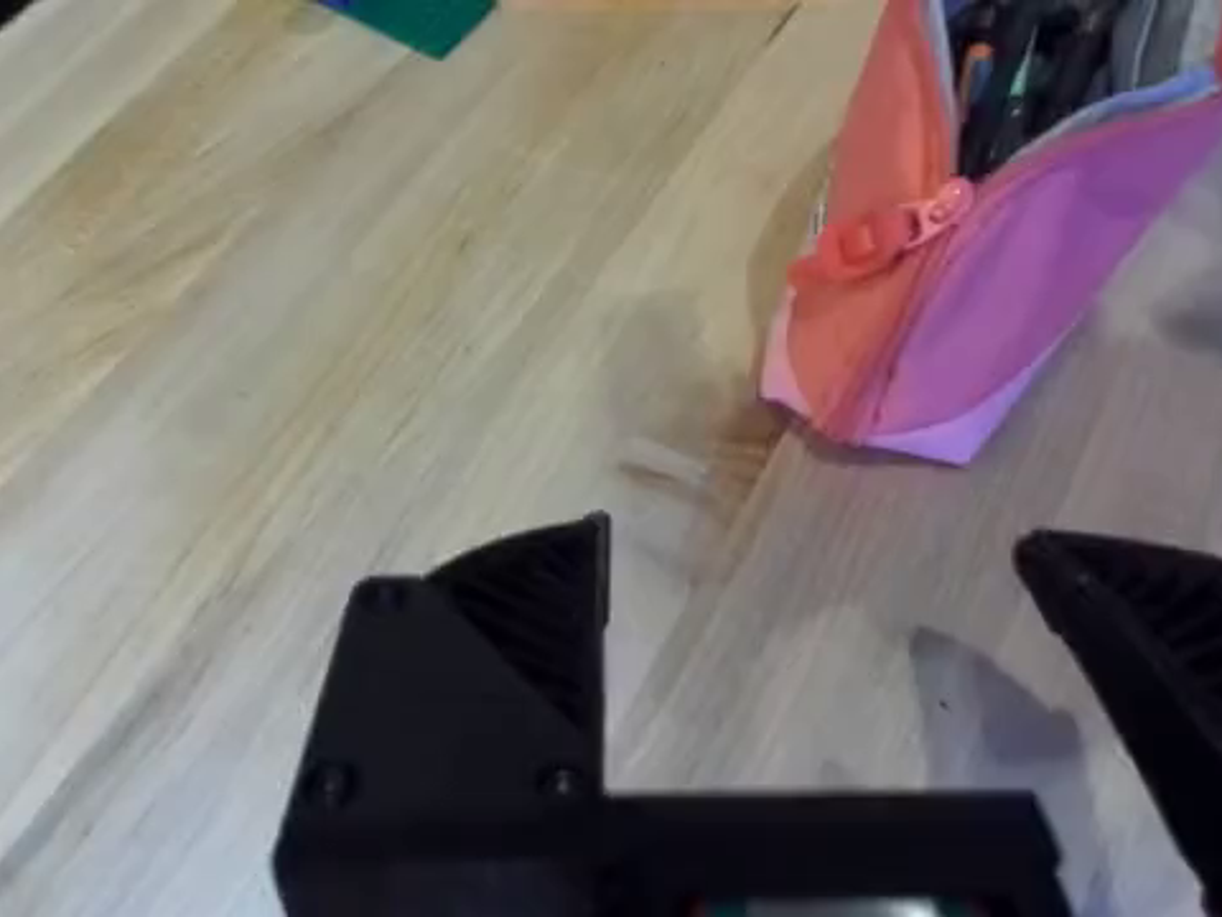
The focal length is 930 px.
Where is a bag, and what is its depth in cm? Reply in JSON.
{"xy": [948, 276], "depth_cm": 26.0}
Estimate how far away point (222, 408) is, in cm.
33.6
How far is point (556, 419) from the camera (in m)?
0.329
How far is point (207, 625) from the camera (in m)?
0.301
